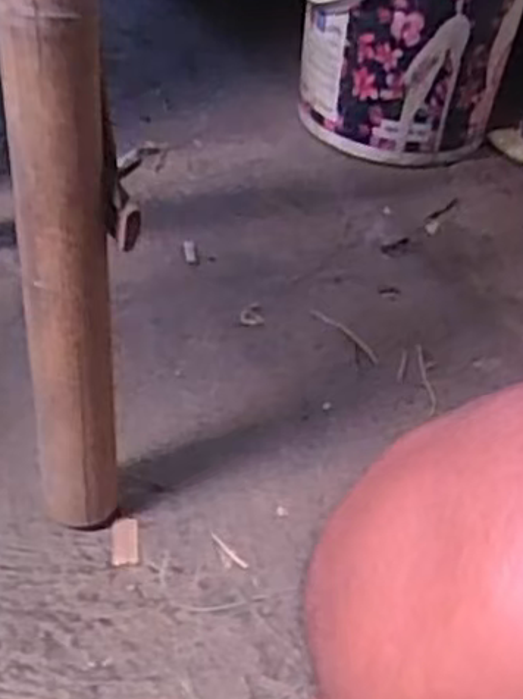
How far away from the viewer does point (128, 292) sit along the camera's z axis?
102.5 cm

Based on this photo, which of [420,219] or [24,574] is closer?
[24,574]

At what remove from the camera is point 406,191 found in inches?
50.89

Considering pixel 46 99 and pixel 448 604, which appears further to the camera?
pixel 46 99

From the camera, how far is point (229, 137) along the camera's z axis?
4.382 ft

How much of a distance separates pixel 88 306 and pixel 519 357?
55.5 cm

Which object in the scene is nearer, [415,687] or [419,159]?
[415,687]

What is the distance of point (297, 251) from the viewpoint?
1.146m

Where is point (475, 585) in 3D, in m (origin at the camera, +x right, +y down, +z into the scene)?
(0.050, 0.055, 0.213)

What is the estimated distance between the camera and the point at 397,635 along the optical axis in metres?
0.229

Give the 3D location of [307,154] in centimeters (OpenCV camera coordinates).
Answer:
(6.4, -26.4, 133.2)

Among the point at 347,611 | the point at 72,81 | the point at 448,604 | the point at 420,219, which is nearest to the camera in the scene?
the point at 448,604

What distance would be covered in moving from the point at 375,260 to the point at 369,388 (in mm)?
259

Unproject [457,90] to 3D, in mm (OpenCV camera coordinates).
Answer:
(259, -337, 1282)

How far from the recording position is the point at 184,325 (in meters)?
1.000

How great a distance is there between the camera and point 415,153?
4.363ft

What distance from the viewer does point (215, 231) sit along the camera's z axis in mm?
1152

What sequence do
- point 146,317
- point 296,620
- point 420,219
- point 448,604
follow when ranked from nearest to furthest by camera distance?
point 448,604 → point 296,620 → point 146,317 → point 420,219

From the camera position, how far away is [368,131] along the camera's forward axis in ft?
4.297

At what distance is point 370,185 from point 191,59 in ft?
1.318

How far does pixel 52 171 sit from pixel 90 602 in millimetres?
326

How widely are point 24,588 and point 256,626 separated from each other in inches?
7.21

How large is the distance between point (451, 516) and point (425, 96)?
1.122m
